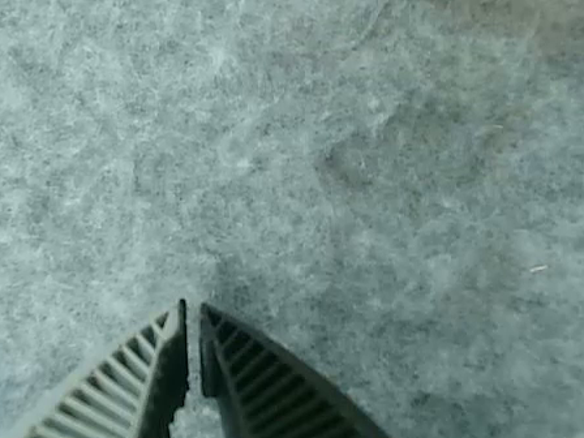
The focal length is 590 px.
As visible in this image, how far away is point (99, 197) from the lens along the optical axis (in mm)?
180

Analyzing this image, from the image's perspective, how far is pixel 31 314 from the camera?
0.561 ft

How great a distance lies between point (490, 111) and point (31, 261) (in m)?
0.15

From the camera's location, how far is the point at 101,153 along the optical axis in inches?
7.23

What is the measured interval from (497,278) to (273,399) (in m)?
0.09

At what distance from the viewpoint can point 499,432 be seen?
16.1 cm

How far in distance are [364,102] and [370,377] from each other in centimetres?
8.3

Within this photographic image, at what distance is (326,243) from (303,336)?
2.9cm

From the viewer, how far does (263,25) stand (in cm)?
19.4

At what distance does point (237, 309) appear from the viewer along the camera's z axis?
17.0cm

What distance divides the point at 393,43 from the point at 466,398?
10.9cm

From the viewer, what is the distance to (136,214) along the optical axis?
0.18m

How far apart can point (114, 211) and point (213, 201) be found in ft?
0.10

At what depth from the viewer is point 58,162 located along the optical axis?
18.3 cm

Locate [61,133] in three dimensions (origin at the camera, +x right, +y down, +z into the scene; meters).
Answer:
(-0.074, -0.027, 0.185)

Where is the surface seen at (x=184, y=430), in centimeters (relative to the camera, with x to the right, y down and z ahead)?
(-3.0, 6.0, 16.2)

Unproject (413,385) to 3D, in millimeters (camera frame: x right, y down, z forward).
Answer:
(34, 46, 164)

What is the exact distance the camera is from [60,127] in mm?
186
